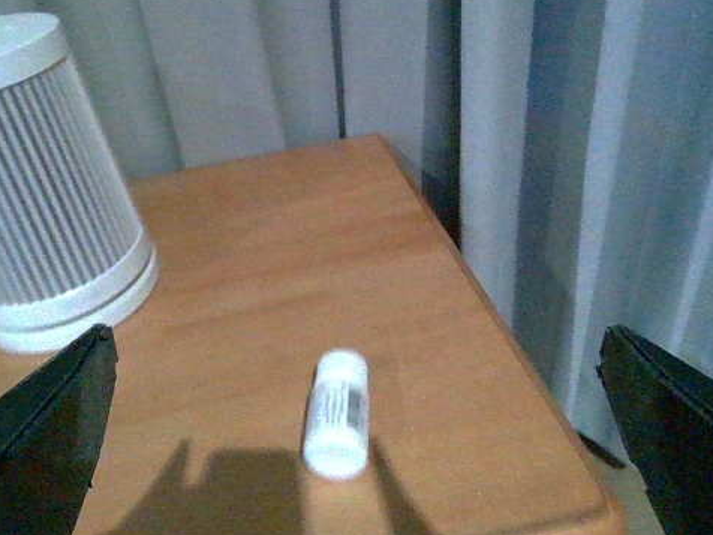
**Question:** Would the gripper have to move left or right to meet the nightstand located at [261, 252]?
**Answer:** Left.

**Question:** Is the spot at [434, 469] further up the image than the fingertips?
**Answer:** No.

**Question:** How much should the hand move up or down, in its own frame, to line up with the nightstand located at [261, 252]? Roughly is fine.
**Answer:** Down: 7 inches.

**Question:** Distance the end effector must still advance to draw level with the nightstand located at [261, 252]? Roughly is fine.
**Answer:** ~11 inches.

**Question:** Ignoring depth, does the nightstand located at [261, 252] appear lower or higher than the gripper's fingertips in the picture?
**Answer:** Higher.

